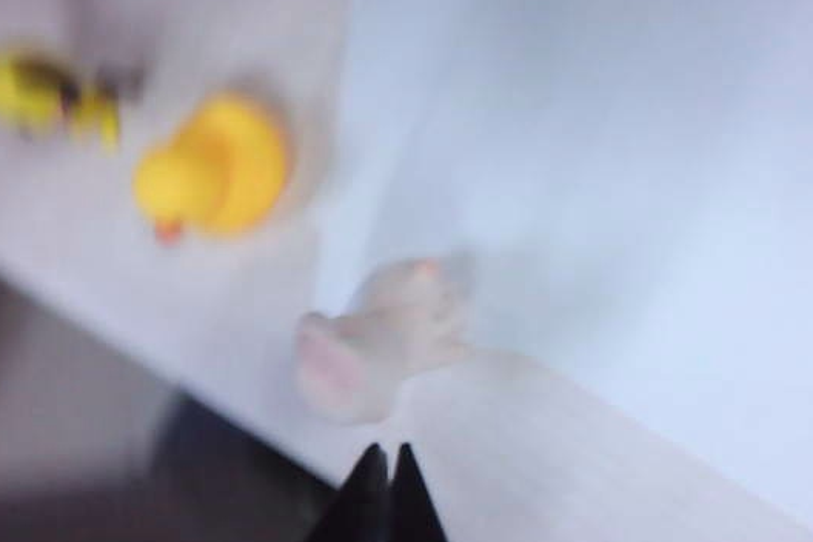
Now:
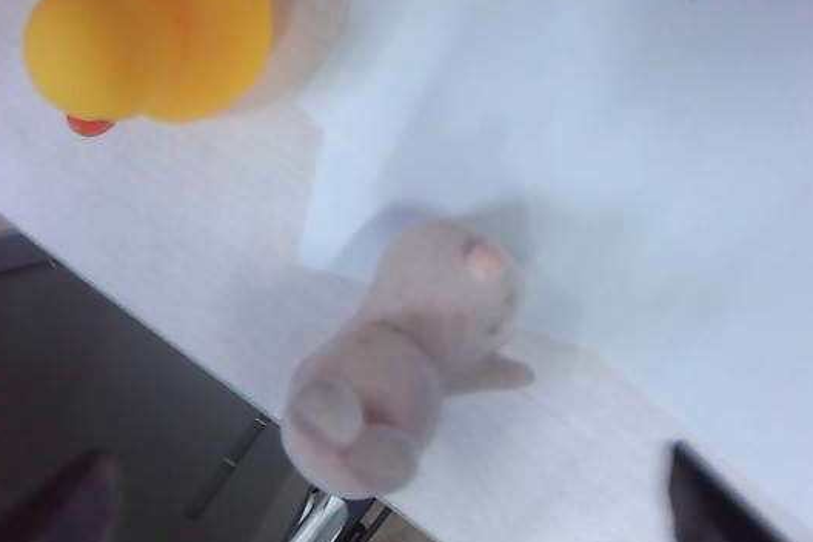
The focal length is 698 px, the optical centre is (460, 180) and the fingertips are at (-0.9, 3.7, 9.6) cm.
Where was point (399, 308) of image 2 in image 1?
[368, 303]
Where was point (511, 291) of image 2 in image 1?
[450, 293]
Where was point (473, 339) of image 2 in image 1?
[423, 323]
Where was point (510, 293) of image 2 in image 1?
[447, 291]
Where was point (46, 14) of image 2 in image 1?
[146, 166]
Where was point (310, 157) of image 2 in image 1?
[315, 251]
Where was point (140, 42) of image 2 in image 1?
[202, 178]
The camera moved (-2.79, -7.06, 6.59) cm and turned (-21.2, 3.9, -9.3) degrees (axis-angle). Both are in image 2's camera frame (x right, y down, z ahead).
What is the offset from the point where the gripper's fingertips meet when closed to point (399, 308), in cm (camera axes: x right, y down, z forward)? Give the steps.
Same point in image 1: (368, 303)
Lens distortion: small
Corrected for the turn = (368, 303) rotated by (21.2, -3.9, 9.3) degrees = (320, 22)
Parallax in y = 22 - 308 = -286 px
Pixels from centre = 22 - 180 = -158 px
Depth = (focal length · move down - pixels from centre · move ahead) / parallax = (698 · (-7.06) - (-158) · 6.59) / (-286) = (-4927.88 - (-1041.22)) / (-286) = -3886.66 / (-286) = 13.6 cm
Right of the camera = (x - centre x) · depth / focal length = (399 - 460) · 13.6 / 698 = -1.2 cm
Down from the camera = (y - centre y) · depth / focal length = (308 - 180) · 13.6 / 698 = 2.5 cm
From the fingertips = (right, down, depth) - fingertips = (-1.2, 2.5, 13.6) - (-0.9, 3.7, 9.6) = (-0.3, -1.2, 4.0) cm
Is that point where the fingertips would close? no
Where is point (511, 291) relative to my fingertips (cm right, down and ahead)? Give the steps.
Same point in image 1: (450, 293)
Lens distortion: small
Corrected for the turn = (450, 293) rotated by (21.2, -3.9, 9.3) degrees = (405, 25)
Parallax in y = 25 - 291 = -266 px
Pixels from centre = 25 - 180 = -155 px
Depth = (focal length · move down - pixels from centre · move ahead) / parallax = (698 · (-7.06) - (-155) · 6.59) / (-266) = (-4927.88 - (-1021.45)) / (-266) = -3906.43 / (-266) = 14.7 cm
Right of the camera = (x - centre x) · depth / focal length = (511 - 460) · 14.7 / 698 = 1.1 cm
Down from the camera = (y - centre y) · depth / focal length = (291 - 180) · 14.7 / 698 = 2.3 cm
From the fingertips = (right, down, depth) - fingertips = (1.1, 2.3, 14.7) - (-0.9, 3.7, 9.6) = (2.0, -1.4, 5.1) cm
Is that point where the fingertips would close? no
